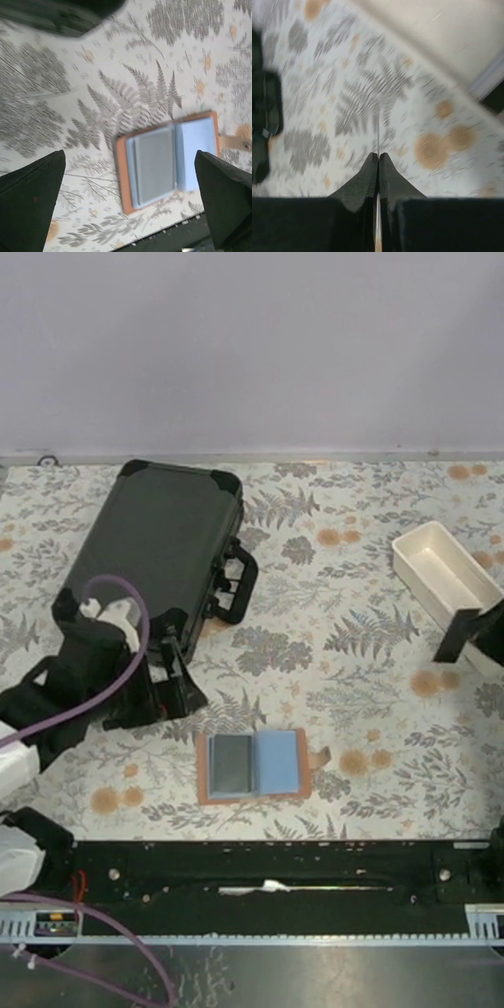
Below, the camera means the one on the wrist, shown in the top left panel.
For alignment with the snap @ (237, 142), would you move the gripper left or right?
Right.

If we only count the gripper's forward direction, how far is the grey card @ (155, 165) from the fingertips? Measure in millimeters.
62 mm.

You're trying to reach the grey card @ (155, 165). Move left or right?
Right.

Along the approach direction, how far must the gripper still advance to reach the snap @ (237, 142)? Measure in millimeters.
115 mm.

